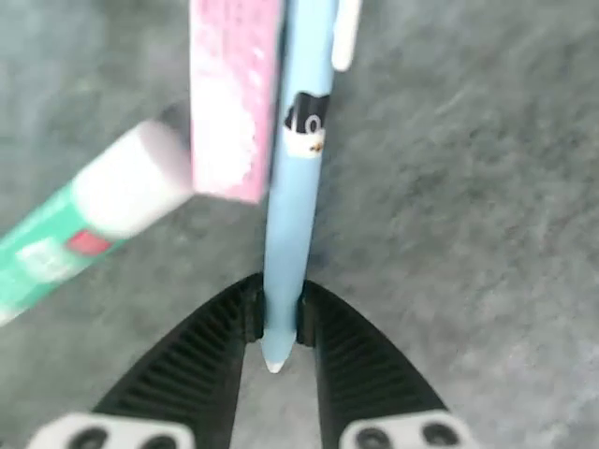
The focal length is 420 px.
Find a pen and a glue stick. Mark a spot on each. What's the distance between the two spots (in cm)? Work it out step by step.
Pen: at (298, 167), depth ~ 9.0 cm
Glue stick: at (94, 224), depth ~ 9.9 cm
Offset in the image plane ~ 4.9 cm
Depth offset = 9.9 - 9.0 = 0.9 cm
Distance = sqrt(offset in the image plane**2 + depth offset**2) = sqrt(4.9**2 + 0.9**2) = 5.0 cm
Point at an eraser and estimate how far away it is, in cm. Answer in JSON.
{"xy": [234, 94], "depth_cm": 8.1}
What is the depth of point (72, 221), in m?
0.099
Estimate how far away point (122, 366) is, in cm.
14.6
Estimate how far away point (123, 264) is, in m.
0.126
